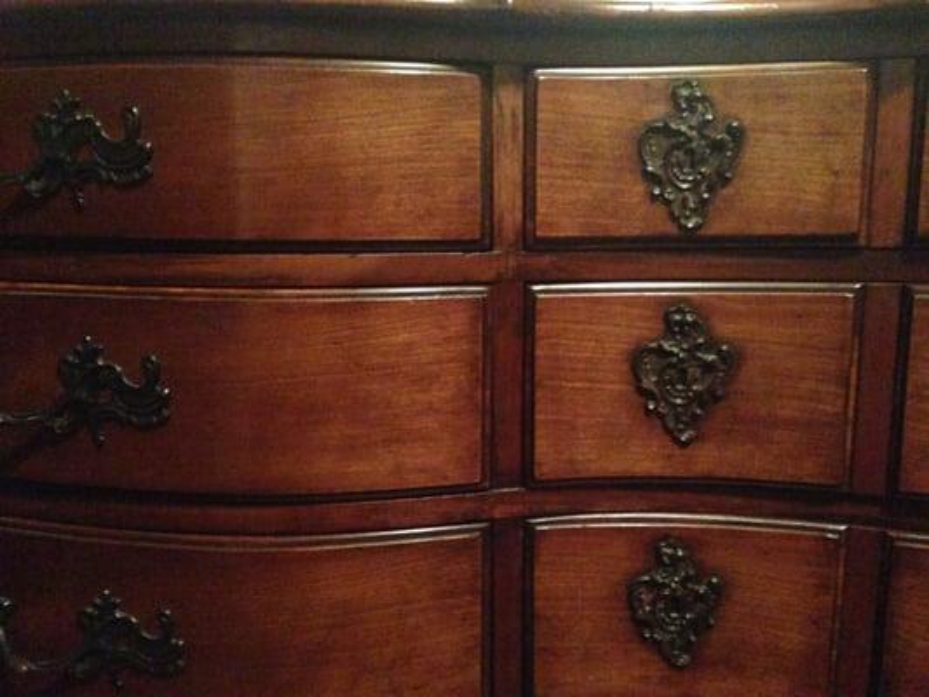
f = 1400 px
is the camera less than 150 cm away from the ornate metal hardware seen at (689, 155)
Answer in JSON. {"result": true}
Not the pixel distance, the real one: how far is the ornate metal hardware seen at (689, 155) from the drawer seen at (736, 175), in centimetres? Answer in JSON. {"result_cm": 3.9}
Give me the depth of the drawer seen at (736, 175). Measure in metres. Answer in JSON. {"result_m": 1.060}
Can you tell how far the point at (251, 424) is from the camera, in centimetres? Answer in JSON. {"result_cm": 105.8}
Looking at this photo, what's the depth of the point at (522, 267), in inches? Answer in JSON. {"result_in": 42.3}
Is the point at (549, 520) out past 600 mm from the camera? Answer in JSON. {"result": true}
